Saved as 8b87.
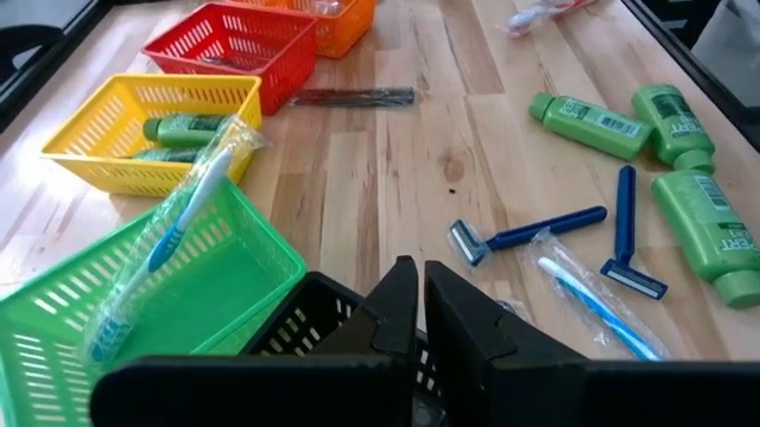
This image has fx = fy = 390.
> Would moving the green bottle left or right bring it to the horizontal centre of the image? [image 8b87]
left
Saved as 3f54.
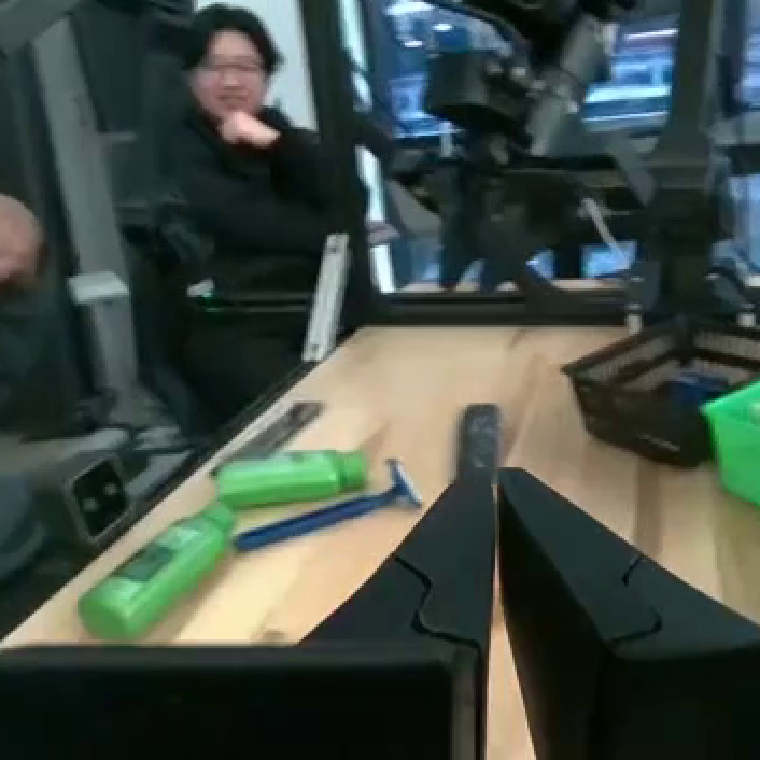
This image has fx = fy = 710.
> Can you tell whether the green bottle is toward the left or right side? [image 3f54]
left
